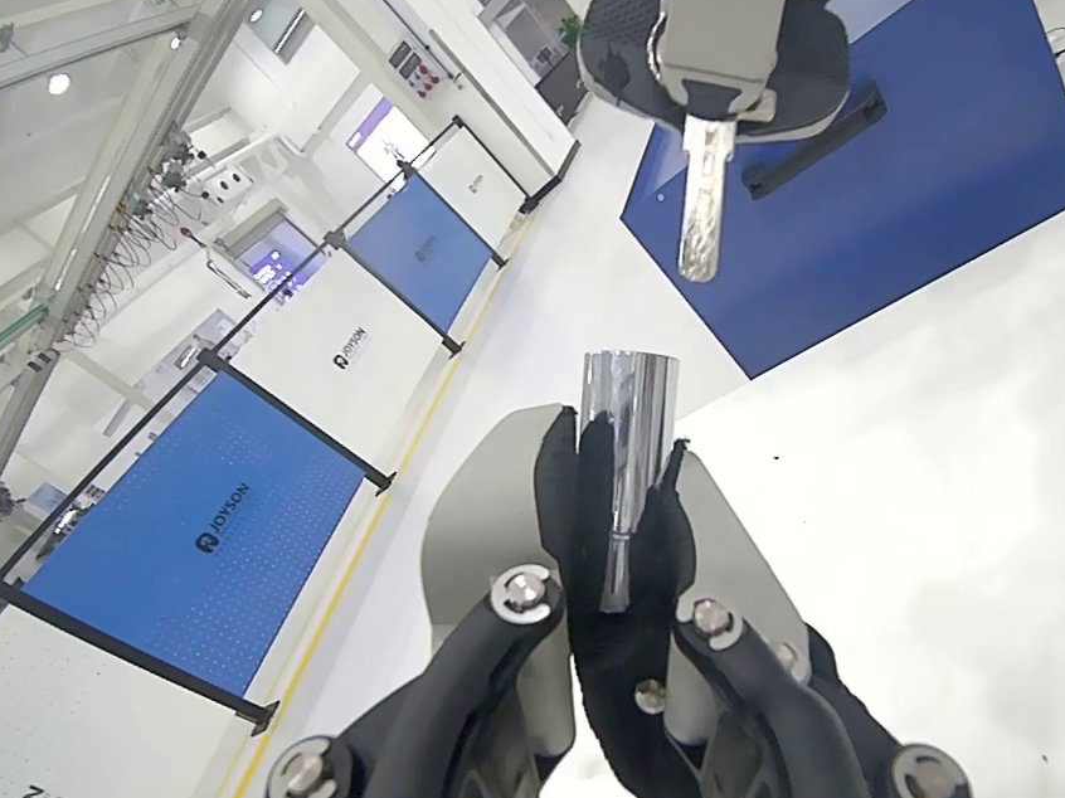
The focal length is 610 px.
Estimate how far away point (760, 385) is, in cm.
66.3
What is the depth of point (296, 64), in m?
5.098
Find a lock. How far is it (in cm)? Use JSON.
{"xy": [628, 426], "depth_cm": 11.7}
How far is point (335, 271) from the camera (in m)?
3.918
